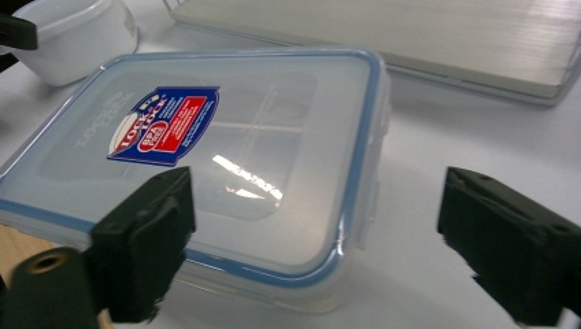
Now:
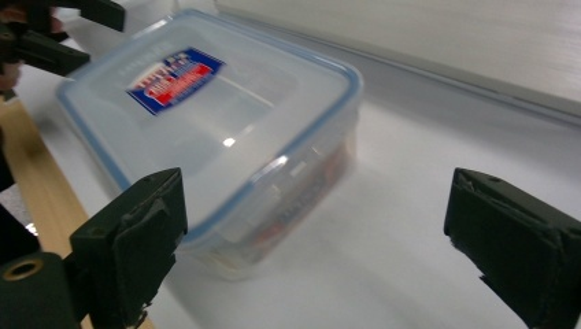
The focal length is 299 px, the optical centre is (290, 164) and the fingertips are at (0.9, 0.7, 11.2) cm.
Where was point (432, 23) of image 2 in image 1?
[382, 17]
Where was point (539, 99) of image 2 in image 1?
[484, 80]
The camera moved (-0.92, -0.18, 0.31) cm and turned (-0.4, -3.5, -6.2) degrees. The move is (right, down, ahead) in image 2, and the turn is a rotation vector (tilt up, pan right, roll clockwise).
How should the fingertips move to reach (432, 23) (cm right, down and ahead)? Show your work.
Match in image 1: (382, 17)
Lens distortion: small
With the camera's turn undone = (382, 17) rotated by (0.4, 3.5, 6.2) degrees = (419, 23)
Parallax in x = 419 − 432 = -13 px
Pixels from centre = 419 − 290 = 129 px
Depth = (focal length × move right − pixels from centre × move ahead) ÷ parallax = (299 × (-0.92) − 129 × 0.31) ÷ (-13) = (-275.08 − 39.99) ÷ (-13) = -315.07 ÷ (-13) = 24.2 cm
Right of the camera = (x − centre x) × depth ÷ focal length = (432 − 290) × 24.2 ÷ 299 = 11.5 cm
Down from the camera = (y − centre y) × depth ÷ focal length = (23 − 164) × 24.2 ÷ 299 = -11.4 cm
From the fingertips = (right, down, depth) − fingertips = (11.5, -11.4, 24.2) − (0.9, 0.7, 11.2) = (10.6, -12.1, 13.0) cm
Between the fingers? no
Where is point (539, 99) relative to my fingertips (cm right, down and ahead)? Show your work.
Match in image 1: (484, 80)
Lens distortion: small
With the camera's turn undone = (484, 80) rotated by (0.4, 3.5, 6.2) degrees = (520, 97)
Parallax in x = 520 − 539 = -19 px
Pixels from centre = 520 − 290 = 230 px
Depth = (focal length × move right − pixels from centre × move ahead) ÷ parallax = (299 × (-0.92) − 230 × 0.31) ÷ (-19) = (-275.08 − 71.3) ÷ (-19) = -346.38 ÷ (-19) = 18.2 cm
Right of the camera = (x − centre x) × depth ÷ focal length = (539 − 290) × 18.2 ÷ 299 = 15.2 cm
Down from the camera = (y − centre y) × depth ÷ focal length = (99 − 164) × 18.2 ÷ 299 = -4.0 cm
From the fingertips = (right, down, depth) − fingertips = (15.2, -4.0, 18.2) − (0.9, 0.7, 11.2) = (14.3, -4.7, 7.0) cm
Between the fingers? no
